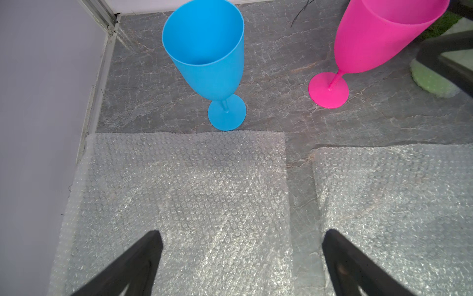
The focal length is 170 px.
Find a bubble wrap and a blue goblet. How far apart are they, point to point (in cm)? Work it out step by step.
Bubble wrap: pixel (201, 187), depth ≈ 28.6 cm
Blue goblet: pixel (204, 28), depth ≈ 20.4 cm
Offset across the image ≈ 20.4 cm
Depth offset = 28.6 − 20.4 = 8.2 cm
Distance = √(offset across the image² + depth offset²) = √(20.4² + 8.2²) = 22.0 cm
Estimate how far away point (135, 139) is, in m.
0.32
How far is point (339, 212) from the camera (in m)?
0.26
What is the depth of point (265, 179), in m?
0.28
